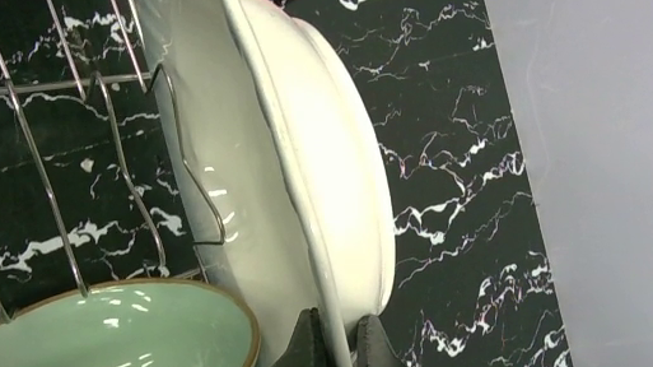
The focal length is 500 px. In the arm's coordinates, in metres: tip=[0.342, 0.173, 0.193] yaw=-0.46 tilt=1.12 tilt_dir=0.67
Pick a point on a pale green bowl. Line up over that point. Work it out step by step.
Pale green bowl: pixel (102, 354)
Spot straight below the gripper: (157, 315)
Offset right in the image ~ -0.020 m
Offset up in the image ~ -0.020 m
Image right, in the arm's axes = (cos(yaw), sin(yaw)) = (cos(-0.46), sin(-0.46)) = (0.896, -0.444)
Image up, in the arm's axes = (-sin(yaw), cos(yaw)) = (0.444, 0.896)
Move = offset right * image right + offset up * image up = -0.020 * (0.896, -0.444) + (-0.020) * (0.444, 0.896) = (-0.027, -0.009) m
New position = tip + move = (0.342, 0.173) + (-0.027, -0.009) = (0.315, 0.164) m
Length of the move = sqrt((-0.027)**2 + (-0.009)**2) = 0.028 m
Lined up before the move (within 0.02 m)? 0.028 >= 0.02, so no
